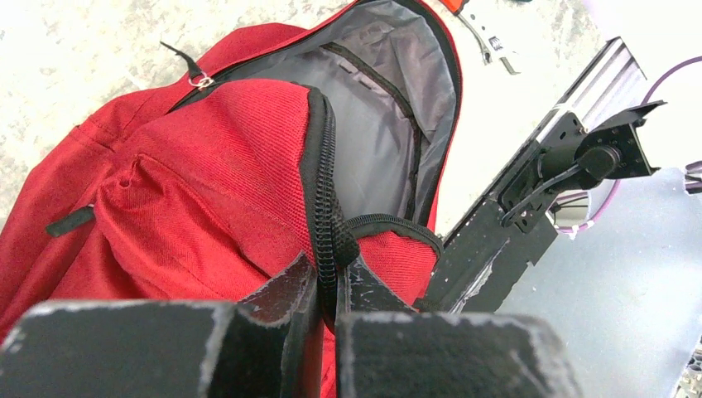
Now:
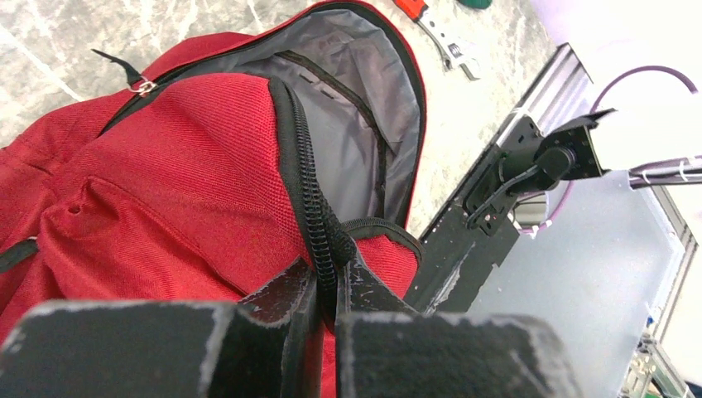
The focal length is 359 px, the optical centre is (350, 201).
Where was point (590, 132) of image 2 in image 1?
[636, 130]
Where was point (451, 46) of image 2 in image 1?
[492, 39]
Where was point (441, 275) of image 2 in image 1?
[473, 269]
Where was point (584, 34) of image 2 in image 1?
[639, 26]
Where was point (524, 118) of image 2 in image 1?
[567, 115]
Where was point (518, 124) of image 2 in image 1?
[560, 121]
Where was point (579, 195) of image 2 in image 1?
[626, 196]
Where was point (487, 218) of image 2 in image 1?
[523, 215]
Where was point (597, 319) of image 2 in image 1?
[641, 329]
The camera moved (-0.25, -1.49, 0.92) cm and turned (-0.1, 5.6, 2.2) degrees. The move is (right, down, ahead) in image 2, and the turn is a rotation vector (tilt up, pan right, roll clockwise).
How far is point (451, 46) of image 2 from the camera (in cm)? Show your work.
Match in image 1: (492, 39)
Lens distortion: small
Corrected for the turn = (492, 39) rotated by (0.1, -5.6, -2.2) degrees = (447, 39)
Parallax in y = 39 − 46 = -7 px, too small to triangulate
Estimated depth ≈ 49.0 cm
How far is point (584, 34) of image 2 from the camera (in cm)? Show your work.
Match in image 1: (639, 26)
Lens distortion: small
Corrected for the turn = (639, 26) rotated by (0.1, -5.6, -2.2) degrees = (579, 28)
Parallax in y = 28 − 34 = -6 px, too small to triangulate
Estimated depth ≈ 60.1 cm
